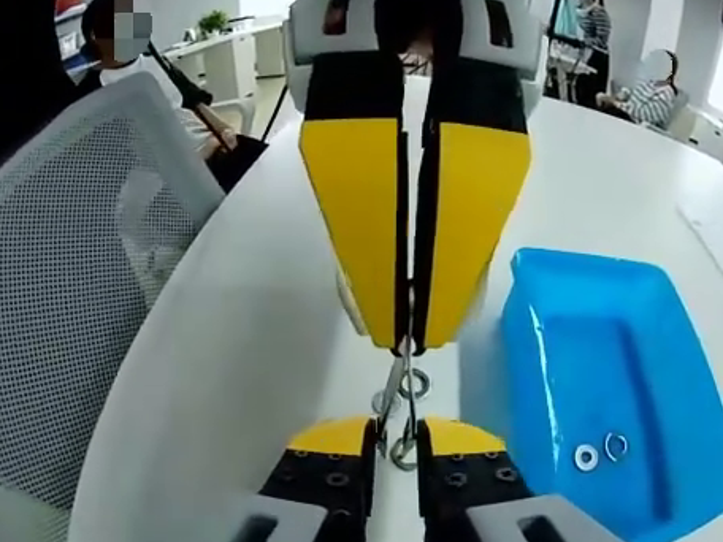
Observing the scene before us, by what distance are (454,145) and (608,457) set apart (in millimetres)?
184

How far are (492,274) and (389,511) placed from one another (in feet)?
0.567

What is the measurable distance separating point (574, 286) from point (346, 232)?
0.582 ft

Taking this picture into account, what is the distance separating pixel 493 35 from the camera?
68 millimetres

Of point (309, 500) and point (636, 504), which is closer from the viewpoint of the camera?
point (309, 500)

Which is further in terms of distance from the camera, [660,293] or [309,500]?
[660,293]

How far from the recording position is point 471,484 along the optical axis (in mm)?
65

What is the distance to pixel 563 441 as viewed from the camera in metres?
0.138

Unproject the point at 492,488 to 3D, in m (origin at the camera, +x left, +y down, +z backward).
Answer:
(-0.029, 0.051, -0.062)

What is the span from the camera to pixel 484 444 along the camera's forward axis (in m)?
0.082

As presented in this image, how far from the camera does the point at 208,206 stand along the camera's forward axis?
302 mm

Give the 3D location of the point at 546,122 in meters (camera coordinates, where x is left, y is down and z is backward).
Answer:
(-0.321, -0.266, -0.486)

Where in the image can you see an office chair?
[81,295]

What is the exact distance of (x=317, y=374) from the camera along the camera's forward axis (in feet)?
0.590

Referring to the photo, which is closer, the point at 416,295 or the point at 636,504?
the point at 416,295

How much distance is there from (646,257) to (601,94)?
2240mm

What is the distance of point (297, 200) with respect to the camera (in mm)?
301

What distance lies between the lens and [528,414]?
0.429ft
